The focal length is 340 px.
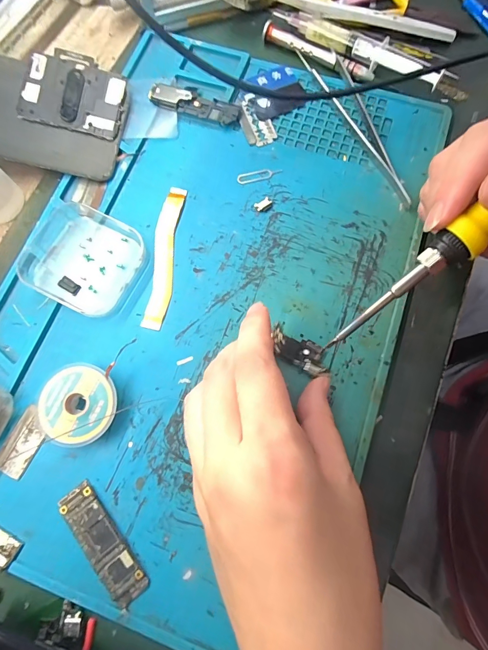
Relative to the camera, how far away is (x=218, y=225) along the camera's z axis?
0.237 meters

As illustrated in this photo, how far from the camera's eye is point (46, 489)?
19.5 centimetres

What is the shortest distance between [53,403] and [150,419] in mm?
55

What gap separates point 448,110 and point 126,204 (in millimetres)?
245

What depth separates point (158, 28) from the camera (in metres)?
0.193

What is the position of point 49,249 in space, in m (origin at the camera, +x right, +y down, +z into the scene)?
(-0.129, -0.050, 0.228)

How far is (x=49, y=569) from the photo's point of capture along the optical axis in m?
0.183

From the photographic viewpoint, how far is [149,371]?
0.211 m

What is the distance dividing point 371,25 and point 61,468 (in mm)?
383

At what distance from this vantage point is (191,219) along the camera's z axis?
0.780 feet

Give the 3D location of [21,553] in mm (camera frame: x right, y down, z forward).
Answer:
(-120, 123, 185)

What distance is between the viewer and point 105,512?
0.189 metres

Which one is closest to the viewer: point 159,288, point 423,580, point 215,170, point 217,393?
point 217,393

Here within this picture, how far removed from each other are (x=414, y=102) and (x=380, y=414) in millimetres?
230

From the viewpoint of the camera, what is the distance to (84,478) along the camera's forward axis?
0.641ft

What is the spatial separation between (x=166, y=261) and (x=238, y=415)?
0.124 metres

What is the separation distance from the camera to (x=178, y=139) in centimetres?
25.3

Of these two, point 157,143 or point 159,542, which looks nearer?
point 159,542

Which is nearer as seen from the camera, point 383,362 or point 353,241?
point 383,362

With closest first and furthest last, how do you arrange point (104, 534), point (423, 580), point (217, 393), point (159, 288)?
point (217, 393)
point (104, 534)
point (159, 288)
point (423, 580)

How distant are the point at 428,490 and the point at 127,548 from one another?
340mm

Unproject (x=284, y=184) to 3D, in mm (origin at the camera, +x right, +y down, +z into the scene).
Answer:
(28, -99, 243)
